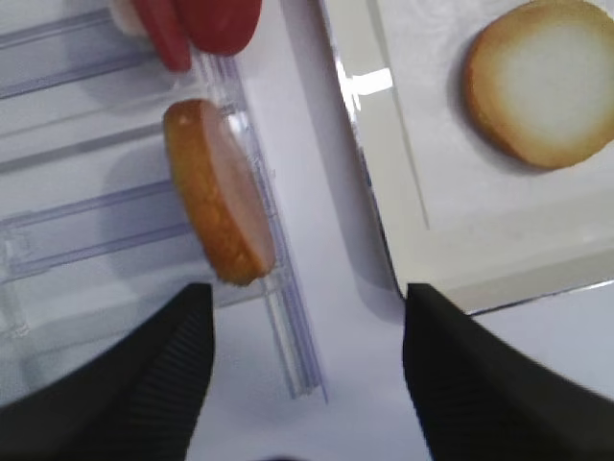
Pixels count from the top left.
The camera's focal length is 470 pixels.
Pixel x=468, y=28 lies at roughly 28.0cm from the camera.
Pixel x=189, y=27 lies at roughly 24.1cm from the camera.
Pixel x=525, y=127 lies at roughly 27.0cm from the camera.
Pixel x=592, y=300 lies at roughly 29.6cm from the camera.
